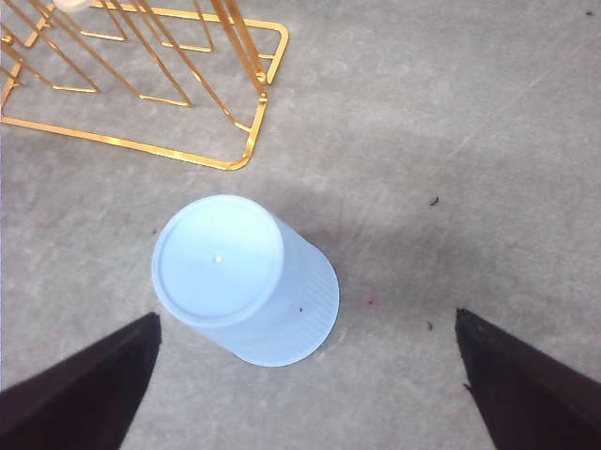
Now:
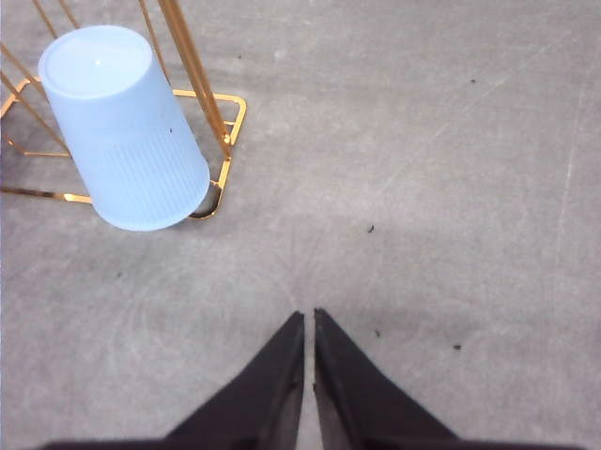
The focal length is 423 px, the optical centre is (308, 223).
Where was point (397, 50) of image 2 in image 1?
out of view
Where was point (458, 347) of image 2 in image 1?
hidden
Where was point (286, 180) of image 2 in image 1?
[339, 135]
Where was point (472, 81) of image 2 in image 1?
[588, 13]
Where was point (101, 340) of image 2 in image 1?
[134, 300]
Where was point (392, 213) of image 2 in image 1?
[464, 183]
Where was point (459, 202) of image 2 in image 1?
[551, 174]
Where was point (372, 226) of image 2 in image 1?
[436, 197]
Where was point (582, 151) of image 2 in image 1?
out of view
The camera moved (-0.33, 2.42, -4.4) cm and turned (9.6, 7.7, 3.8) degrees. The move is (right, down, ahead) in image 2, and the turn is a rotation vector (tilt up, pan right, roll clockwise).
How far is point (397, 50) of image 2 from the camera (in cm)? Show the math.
Match in image 1: out of view, so can't triangulate
Depth ≈ 42.0 cm
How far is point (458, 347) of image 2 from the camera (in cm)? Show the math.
Match in image 1: hidden, so can't triangulate
Depth ≈ 28.8 cm
